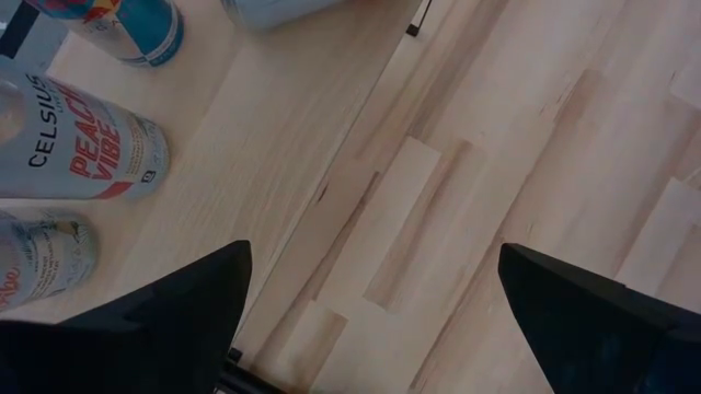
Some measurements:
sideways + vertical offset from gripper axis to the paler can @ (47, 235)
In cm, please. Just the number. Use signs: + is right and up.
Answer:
[-17.5, -2.7]
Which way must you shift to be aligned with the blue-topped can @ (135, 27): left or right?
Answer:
left
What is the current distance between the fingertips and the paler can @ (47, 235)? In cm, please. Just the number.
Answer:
19.3
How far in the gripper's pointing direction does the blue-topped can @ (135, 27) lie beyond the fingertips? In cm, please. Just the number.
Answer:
11.6
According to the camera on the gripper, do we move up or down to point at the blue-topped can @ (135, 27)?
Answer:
up
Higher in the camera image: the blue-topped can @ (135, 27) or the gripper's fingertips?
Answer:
the blue-topped can @ (135, 27)
